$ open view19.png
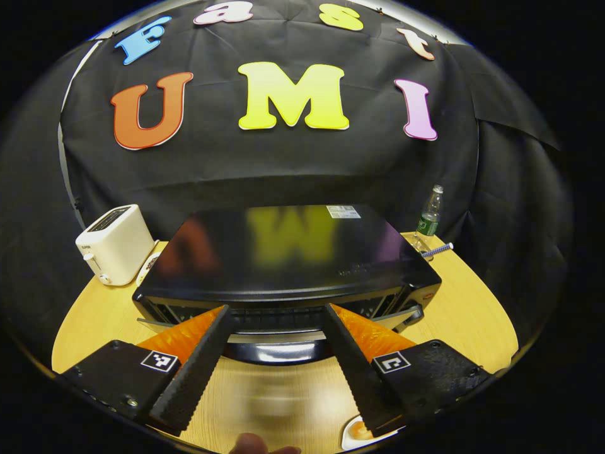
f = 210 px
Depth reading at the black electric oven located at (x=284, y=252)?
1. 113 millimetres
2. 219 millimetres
2. 219 millimetres
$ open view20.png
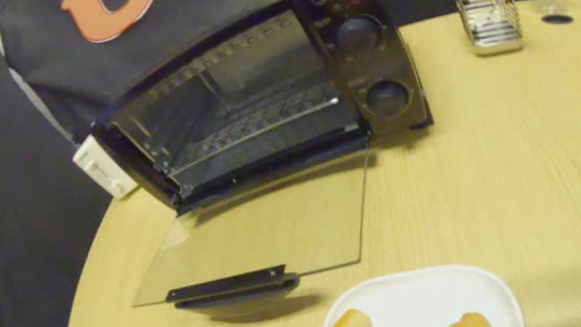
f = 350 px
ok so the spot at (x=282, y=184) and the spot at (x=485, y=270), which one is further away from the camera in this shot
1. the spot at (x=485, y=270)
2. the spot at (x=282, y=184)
2. the spot at (x=282, y=184)
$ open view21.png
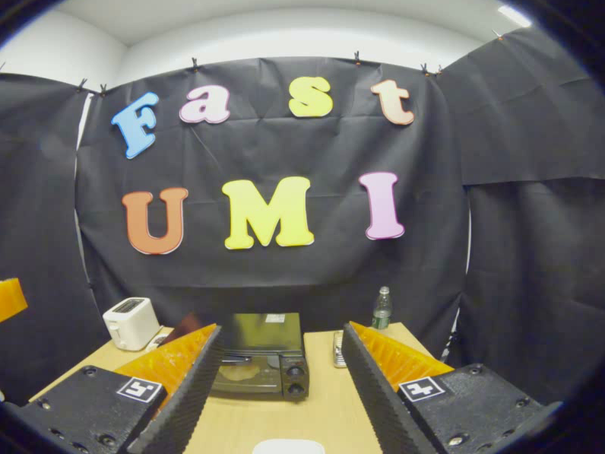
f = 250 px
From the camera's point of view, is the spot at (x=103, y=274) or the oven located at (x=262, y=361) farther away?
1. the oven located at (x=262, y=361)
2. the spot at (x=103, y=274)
2. the spot at (x=103, y=274)
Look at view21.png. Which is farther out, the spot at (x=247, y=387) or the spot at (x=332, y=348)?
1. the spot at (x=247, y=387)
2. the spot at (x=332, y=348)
2. the spot at (x=332, y=348)
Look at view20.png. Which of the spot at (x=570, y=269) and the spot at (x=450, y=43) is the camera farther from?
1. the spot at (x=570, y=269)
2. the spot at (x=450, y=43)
2. the spot at (x=450, y=43)
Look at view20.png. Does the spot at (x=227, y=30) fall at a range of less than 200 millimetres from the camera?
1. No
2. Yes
1. No
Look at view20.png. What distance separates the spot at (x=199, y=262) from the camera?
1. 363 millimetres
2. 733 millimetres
1. 363 millimetres
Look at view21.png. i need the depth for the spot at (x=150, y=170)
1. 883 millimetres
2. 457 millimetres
1. 883 millimetres
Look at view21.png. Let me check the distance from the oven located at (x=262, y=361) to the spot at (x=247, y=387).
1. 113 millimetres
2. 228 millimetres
1. 113 millimetres
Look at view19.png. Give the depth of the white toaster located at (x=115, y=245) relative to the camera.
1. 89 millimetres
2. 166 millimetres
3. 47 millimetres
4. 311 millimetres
4. 311 millimetres
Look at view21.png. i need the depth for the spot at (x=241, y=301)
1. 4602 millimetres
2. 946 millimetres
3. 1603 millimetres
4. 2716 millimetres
2. 946 millimetres
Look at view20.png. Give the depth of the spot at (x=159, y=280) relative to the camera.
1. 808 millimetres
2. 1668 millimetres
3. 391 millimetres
3. 391 millimetres
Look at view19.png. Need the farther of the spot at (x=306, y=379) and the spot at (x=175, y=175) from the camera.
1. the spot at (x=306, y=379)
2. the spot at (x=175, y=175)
2. the spot at (x=175, y=175)
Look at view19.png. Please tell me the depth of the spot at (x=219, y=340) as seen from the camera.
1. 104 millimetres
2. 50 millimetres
1. 104 millimetres
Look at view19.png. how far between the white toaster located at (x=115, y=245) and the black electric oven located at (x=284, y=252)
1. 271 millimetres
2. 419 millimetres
2. 419 millimetres
